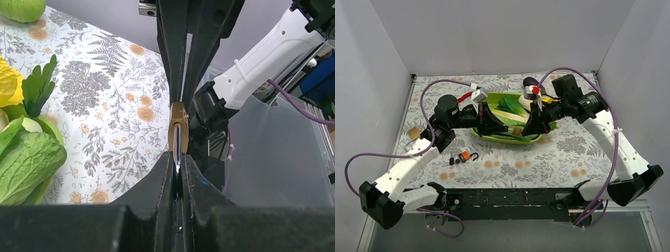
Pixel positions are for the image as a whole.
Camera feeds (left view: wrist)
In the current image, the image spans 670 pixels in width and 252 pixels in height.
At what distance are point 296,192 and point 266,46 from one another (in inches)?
16.55

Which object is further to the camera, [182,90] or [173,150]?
[182,90]

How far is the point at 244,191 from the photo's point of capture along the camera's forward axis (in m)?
0.592

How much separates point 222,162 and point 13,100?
434 mm

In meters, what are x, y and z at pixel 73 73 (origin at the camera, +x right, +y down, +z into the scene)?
(-0.204, -0.114, 0.577)

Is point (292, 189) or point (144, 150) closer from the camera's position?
point (144, 150)

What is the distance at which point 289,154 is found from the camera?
0.735 meters

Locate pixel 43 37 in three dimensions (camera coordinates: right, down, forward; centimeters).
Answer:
(-27.8, -19.8, 60.0)

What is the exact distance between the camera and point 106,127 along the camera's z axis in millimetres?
534

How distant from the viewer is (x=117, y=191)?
46.9 cm

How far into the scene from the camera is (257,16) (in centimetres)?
68.6

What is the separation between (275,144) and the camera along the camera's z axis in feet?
2.414

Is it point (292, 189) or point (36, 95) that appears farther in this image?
point (292, 189)

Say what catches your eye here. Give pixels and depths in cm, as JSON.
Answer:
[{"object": "thin silver strip", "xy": [177, 148], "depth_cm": 14.1}]

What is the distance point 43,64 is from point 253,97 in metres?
0.598

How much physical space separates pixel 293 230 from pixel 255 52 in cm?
45.1

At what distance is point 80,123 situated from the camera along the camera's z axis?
51.6 centimetres

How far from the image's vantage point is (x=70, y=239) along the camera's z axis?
32mm
